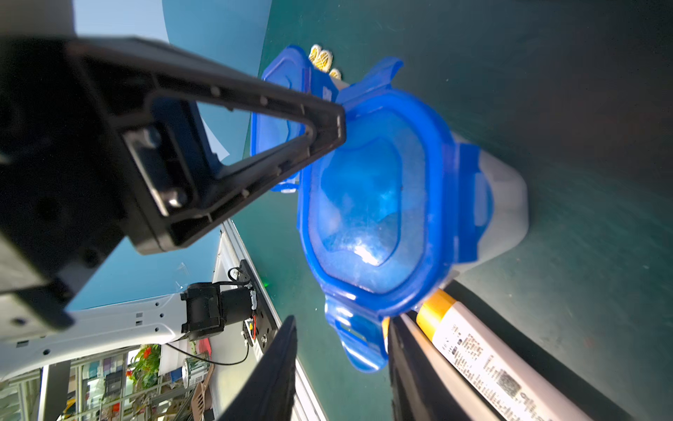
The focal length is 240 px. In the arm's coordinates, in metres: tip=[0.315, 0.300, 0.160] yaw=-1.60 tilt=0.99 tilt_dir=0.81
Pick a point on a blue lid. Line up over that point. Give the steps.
Blue lid: at (291, 71)
Going straight down, the gripper lands at: (357, 325)
Gap right in the picture ≈ -0.046 m
Gap up in the picture ≈ 0.131 m
Picture right, in the arm's axes = (cos(yaw), sin(yaw)) = (cos(-1.60), sin(-1.60)) = (-0.029, -1.000)
Picture up, in the arm's axes = (-sin(yaw), cos(yaw)) = (1.000, -0.029)
Move = gap right · picture right + gap up · picture up = -0.046 · (-0.029, -1.000) + 0.131 · (1.000, -0.029) = (0.132, 0.042) m
Goal = tip + move = (0.315, 0.300) + (0.132, 0.042) = (0.447, 0.342) m
Length of the move = √(0.132² + 0.042²) = 0.139 m
Lined up to begin with (within 0.02 m)? 0.139 ≥ 0.02, so no
